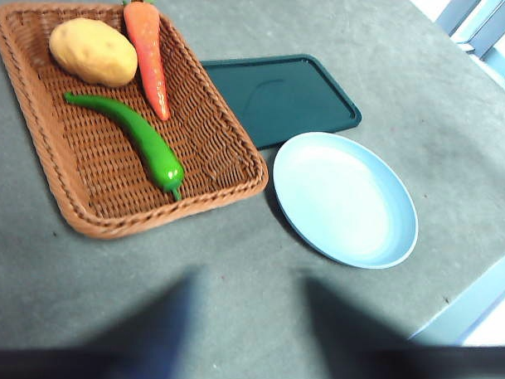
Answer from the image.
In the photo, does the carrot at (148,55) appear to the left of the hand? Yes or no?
yes
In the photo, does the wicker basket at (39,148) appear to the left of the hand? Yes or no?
yes
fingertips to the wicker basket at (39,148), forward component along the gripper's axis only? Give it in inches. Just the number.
7.9
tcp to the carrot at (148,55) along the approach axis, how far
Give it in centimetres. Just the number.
35.4
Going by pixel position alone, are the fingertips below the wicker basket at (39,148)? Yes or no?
yes
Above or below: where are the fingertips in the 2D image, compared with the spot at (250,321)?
above
